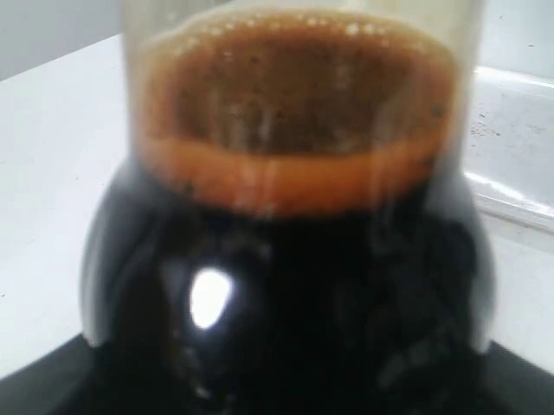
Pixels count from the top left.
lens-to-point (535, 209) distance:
29.0 centimeters
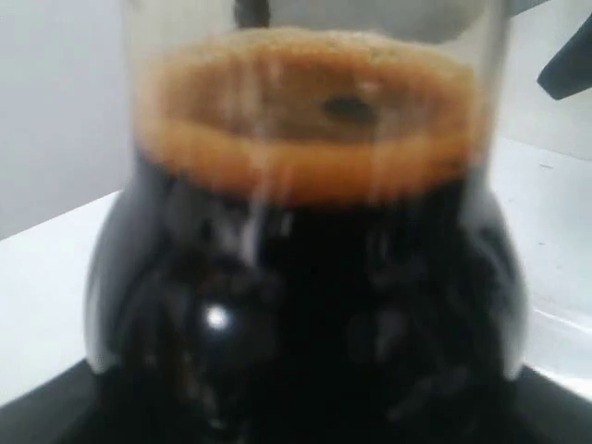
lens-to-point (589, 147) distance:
64.3 centimeters
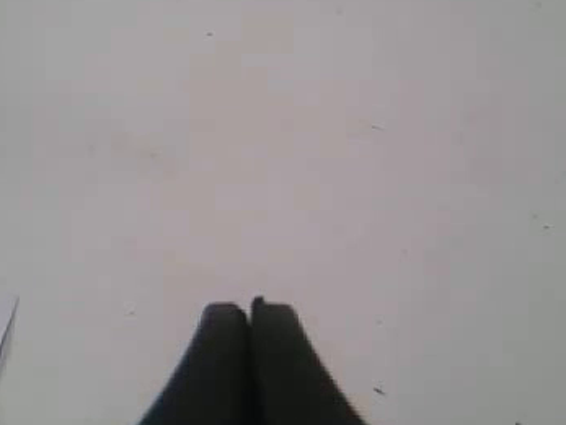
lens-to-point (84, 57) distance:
37.8 centimeters
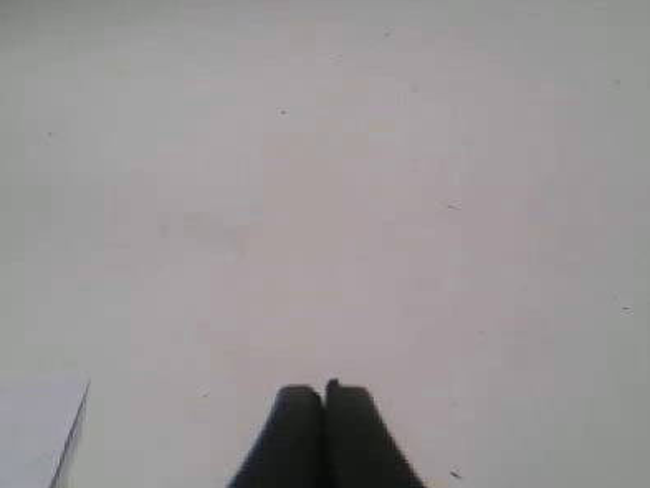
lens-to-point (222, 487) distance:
25.6 centimeters
